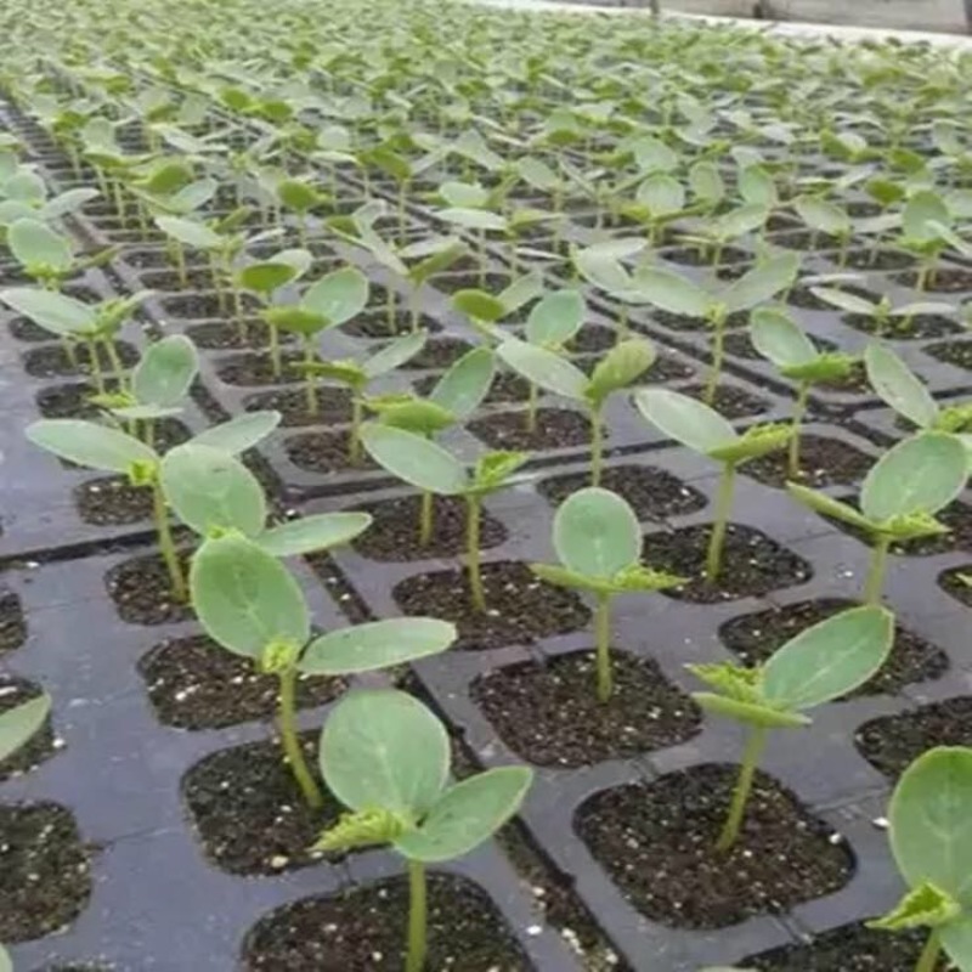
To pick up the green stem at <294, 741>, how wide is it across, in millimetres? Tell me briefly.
The green stem at <294, 741> measures 3mm across.
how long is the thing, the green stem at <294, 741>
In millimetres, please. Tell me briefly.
The object referred to as the green stem at <294, 741> is roughly 26mm long.
